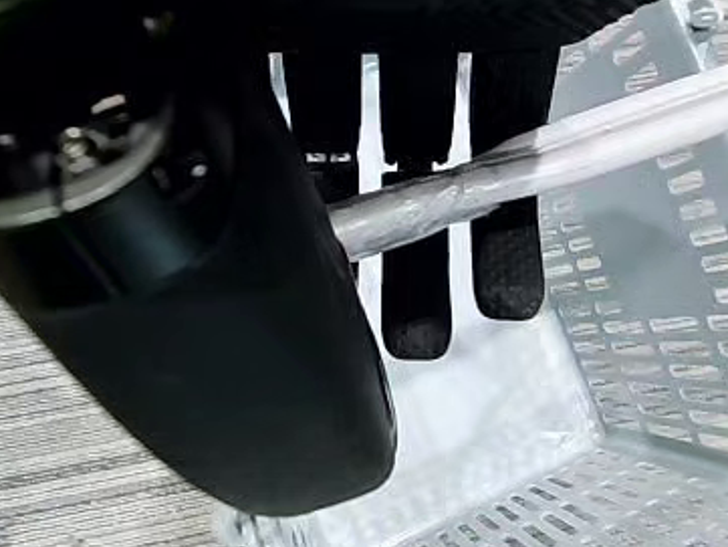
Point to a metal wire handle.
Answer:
[706,101]

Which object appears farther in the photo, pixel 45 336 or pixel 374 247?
pixel 374 247

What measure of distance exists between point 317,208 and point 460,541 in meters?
0.36

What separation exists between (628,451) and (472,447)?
11.3 cm

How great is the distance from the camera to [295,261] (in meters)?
0.06

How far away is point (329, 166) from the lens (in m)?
0.12

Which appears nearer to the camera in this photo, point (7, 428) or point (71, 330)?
point (71, 330)

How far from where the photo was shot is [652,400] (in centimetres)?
36.2

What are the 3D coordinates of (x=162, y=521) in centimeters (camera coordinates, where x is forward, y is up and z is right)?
(61.6, -24.1, -19.7)

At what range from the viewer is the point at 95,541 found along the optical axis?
612mm

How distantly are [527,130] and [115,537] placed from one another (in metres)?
0.64

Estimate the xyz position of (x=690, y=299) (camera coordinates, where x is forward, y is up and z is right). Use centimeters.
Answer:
(30.9, -1.3, 16.8)

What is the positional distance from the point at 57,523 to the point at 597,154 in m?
0.67

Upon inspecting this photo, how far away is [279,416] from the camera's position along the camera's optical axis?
0.07 meters

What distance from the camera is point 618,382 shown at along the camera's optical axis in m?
0.39

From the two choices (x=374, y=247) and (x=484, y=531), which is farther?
(x=484, y=531)

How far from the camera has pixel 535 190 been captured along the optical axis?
110mm

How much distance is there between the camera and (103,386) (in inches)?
2.43
